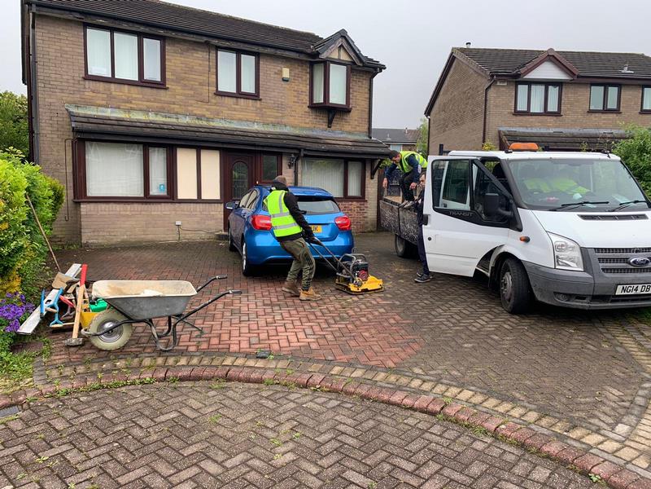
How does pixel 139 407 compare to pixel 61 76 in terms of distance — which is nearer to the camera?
pixel 139 407

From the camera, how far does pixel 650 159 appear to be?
28.0 ft

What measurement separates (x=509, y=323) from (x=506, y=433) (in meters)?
2.85

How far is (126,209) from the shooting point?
12.9 metres

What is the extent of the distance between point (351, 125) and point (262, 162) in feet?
12.4

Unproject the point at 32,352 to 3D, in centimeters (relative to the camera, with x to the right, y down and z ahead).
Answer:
(-295, 109, 507)

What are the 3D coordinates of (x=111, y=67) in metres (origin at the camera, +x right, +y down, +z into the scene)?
(-5.55, -4.58, 13.02)

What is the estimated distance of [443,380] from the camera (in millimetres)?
4531

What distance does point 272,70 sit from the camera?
15273 mm

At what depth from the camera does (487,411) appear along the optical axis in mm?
3926

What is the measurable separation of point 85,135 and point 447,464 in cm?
1169

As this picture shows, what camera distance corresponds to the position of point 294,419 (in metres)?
3.84

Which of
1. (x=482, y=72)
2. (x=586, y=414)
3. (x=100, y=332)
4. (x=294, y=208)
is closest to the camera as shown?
(x=586, y=414)

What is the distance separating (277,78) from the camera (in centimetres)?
1541

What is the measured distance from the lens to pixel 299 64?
51.5ft

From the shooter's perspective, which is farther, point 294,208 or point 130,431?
point 294,208

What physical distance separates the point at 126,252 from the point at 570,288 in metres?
9.54

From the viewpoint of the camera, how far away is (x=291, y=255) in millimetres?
7664

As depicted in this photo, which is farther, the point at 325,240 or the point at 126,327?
the point at 325,240

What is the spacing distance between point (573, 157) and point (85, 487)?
272 inches

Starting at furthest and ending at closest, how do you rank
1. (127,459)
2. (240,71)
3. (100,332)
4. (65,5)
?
1. (240,71)
2. (65,5)
3. (100,332)
4. (127,459)

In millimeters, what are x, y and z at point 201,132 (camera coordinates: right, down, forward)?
(-3364, -3033, 13625)

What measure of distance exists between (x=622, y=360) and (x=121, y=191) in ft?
38.8
